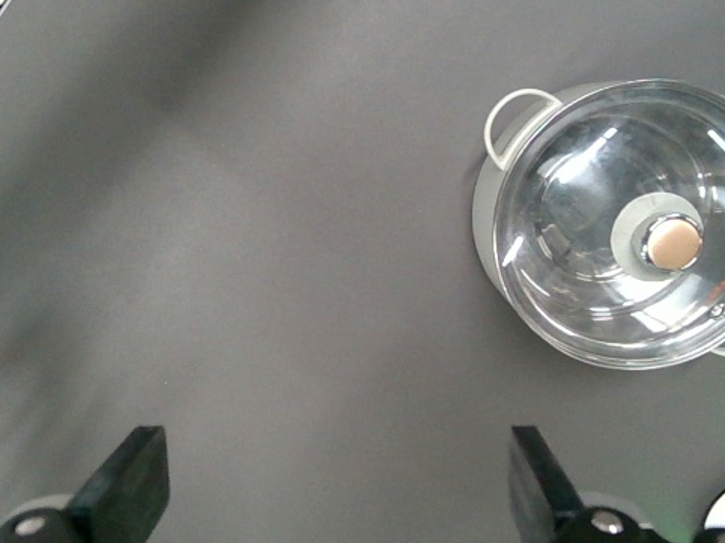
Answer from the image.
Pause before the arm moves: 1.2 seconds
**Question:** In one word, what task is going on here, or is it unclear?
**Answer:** Unclear

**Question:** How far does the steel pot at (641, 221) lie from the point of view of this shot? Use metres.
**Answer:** 0.424 meters

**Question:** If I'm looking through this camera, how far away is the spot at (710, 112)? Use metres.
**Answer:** 0.451 meters

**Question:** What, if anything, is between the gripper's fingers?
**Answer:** The gripper isn't holding anything.

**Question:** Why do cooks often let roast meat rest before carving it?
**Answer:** Resting helps the meat keep more of its juices when it is cut.

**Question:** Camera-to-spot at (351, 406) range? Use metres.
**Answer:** 0.661 meters

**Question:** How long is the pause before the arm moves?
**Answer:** The pause is 1.2 seconds.

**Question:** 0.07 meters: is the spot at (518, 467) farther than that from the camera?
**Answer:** yes

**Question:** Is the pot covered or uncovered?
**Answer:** The pot is covered with a clear lid.

